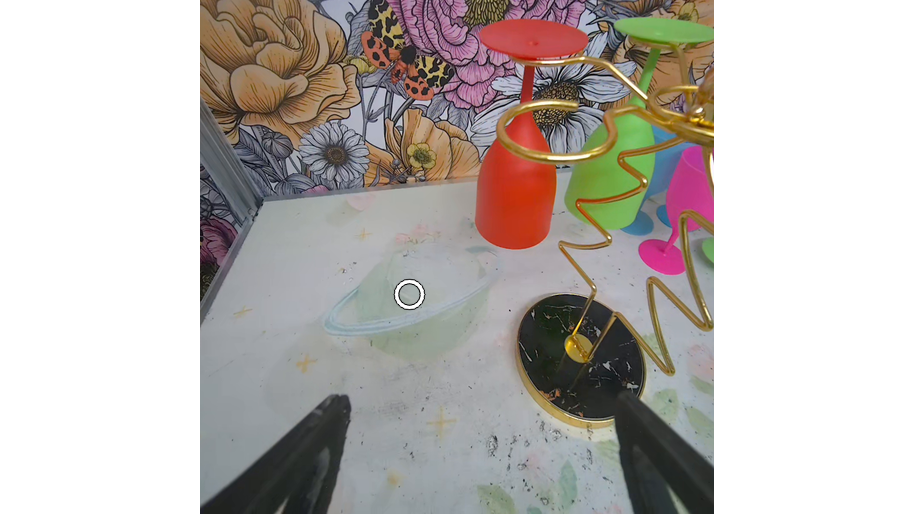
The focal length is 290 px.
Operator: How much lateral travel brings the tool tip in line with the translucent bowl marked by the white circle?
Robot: 10.3 cm to the left
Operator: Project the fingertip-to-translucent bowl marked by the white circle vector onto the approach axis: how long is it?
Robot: 29.6 cm
